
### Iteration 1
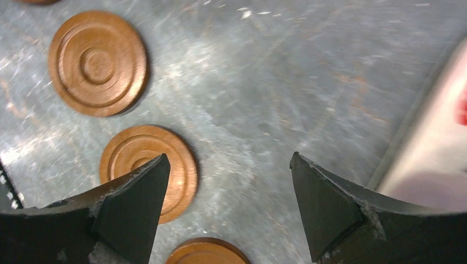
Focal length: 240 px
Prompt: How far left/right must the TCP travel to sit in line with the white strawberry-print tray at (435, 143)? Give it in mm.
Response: 199 mm right


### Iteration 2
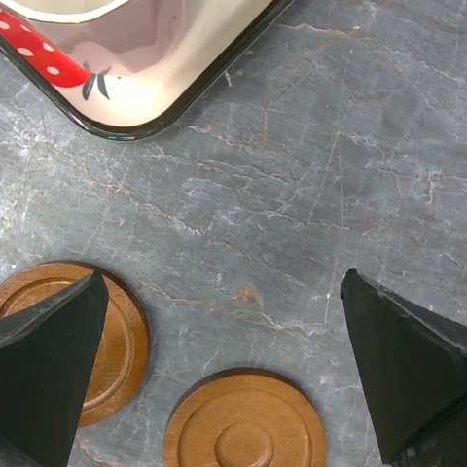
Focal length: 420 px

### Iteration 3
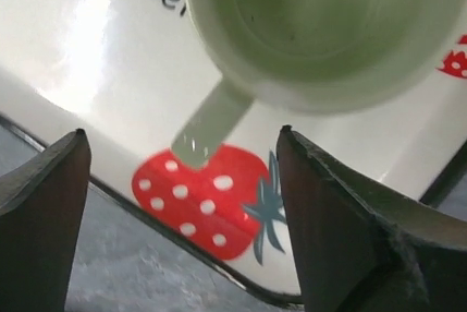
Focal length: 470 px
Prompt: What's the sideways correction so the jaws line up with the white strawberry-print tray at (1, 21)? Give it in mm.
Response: 99 mm left

